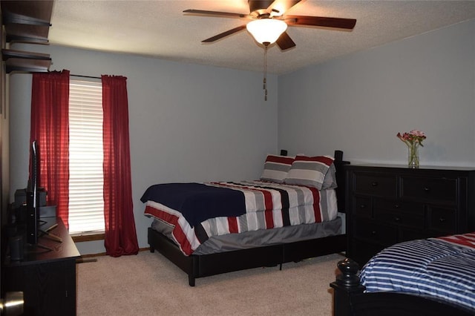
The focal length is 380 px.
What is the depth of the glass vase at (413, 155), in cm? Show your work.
Opposite edges: (413, 142), (414, 168)
Real size: about 24.3 cm
Size in pixels = sqrt((414 - 413)^2 + (168 - 142)^2) = 26 px
Distance from the camera = focal length * real size / size in pixels = 380 * 24.3 / 26 = 355.2 cm
